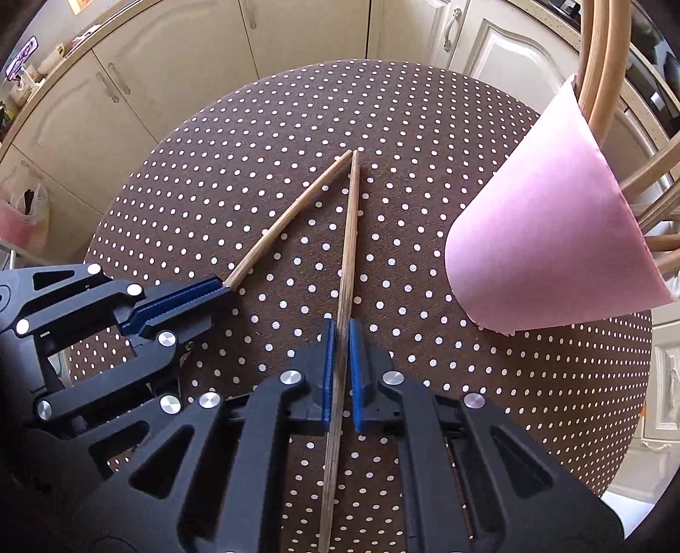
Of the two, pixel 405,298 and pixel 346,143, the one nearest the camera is pixel 405,298.
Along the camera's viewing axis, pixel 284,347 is 12.5 cm out.
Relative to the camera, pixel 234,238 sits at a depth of 14.1 cm.
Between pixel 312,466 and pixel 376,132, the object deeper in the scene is pixel 376,132.
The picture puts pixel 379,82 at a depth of 17.8 cm.
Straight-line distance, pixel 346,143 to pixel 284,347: 12.9 cm.
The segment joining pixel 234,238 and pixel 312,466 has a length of 13.4 cm.
